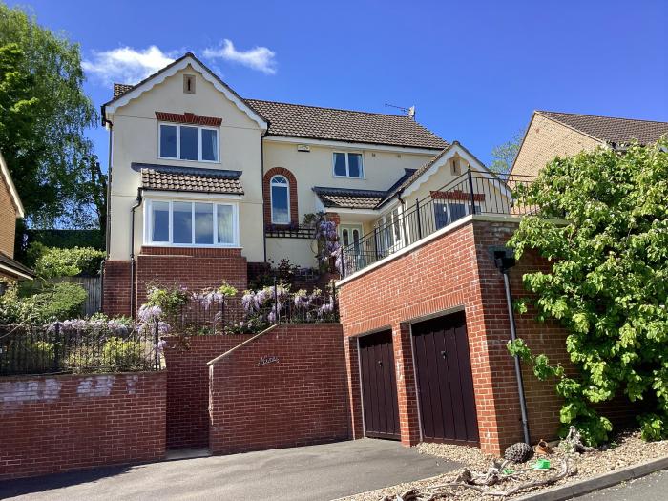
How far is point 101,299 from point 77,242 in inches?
436

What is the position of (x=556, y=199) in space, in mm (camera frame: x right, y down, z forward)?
(3735, -848, 9281)

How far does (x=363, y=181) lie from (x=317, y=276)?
5111 mm

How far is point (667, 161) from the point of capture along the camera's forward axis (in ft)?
28.9

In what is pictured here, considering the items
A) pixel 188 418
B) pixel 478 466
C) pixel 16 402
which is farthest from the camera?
pixel 188 418

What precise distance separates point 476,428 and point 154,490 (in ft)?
16.4

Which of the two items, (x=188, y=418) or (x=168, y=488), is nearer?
(x=168, y=488)

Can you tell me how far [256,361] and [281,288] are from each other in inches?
113

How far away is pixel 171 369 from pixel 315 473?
5.01 metres

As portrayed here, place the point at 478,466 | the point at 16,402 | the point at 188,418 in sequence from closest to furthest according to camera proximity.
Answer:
1. the point at 478,466
2. the point at 16,402
3. the point at 188,418

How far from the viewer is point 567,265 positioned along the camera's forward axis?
27.2 ft

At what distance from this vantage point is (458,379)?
9.16 metres

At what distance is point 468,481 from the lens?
263 inches

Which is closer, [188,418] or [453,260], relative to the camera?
[453,260]

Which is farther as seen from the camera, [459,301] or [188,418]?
[188,418]

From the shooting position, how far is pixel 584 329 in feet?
26.3

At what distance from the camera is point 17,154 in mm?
27219

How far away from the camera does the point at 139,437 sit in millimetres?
10500

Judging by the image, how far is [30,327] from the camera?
35.7ft

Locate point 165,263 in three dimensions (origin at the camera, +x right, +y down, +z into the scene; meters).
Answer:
(-4.84, 0.38, 15.92)

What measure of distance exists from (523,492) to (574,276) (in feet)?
11.5

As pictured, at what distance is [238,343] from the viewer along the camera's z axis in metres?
13.0

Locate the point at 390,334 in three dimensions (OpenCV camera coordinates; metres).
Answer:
(1.16, 1.71, 11.27)
